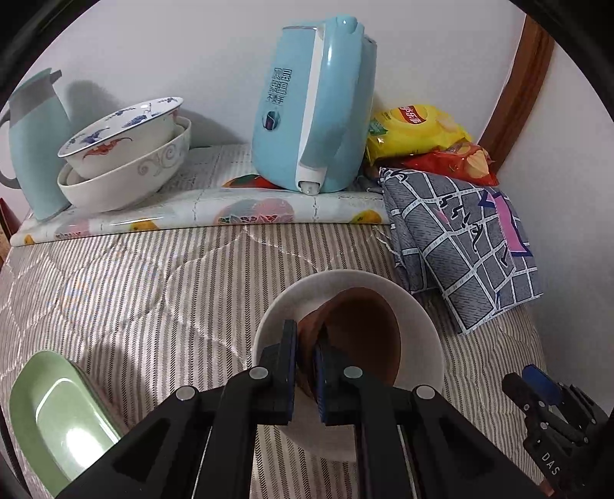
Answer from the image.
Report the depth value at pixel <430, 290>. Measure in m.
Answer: 0.232
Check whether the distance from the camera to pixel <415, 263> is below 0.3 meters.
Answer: Yes.
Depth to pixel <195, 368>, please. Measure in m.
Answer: 0.159
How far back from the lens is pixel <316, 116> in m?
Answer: 0.150
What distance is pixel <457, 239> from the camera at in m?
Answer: 0.202
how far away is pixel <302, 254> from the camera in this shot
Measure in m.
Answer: 0.233
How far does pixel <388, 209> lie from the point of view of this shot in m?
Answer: 0.242
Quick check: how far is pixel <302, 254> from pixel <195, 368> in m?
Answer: 0.145
